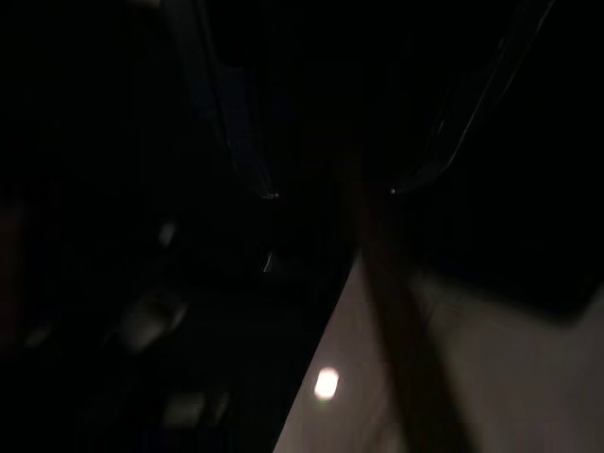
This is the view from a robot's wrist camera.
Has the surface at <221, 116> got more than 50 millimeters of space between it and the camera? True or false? True.
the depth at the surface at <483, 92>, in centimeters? Roughly 7.2 centimeters.
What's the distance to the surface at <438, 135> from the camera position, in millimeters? Roughly 80 millimeters.
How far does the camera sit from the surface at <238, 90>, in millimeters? Roughly 70 millimeters.
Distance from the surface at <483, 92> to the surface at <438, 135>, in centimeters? Roughly 1.2 centimeters.
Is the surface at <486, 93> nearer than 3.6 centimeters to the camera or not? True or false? False.
